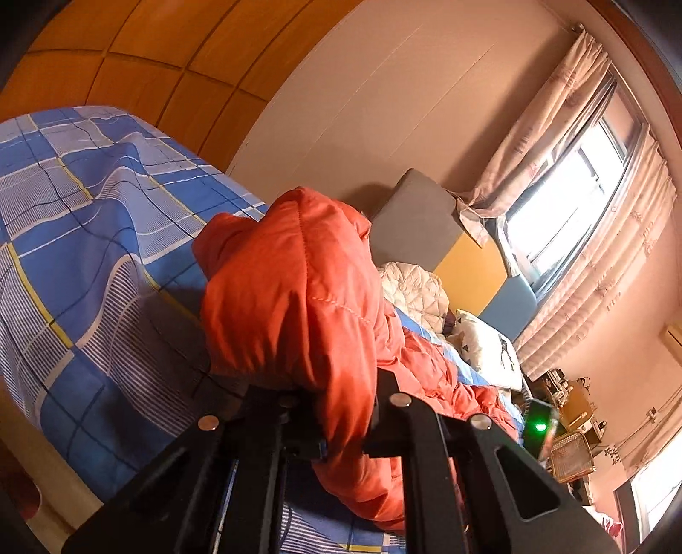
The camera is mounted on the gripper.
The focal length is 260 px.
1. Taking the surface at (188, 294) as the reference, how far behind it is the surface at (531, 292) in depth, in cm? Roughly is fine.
Approx. 99 cm.
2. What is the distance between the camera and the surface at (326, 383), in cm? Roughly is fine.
Approx. 7 cm.
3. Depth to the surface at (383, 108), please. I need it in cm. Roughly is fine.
Approx. 117 cm.
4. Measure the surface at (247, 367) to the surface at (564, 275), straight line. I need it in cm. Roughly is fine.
Approx. 175 cm.
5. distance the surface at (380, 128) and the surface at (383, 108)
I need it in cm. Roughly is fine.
Approx. 13 cm.
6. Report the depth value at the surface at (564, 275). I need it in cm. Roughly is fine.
Approx. 115 cm.
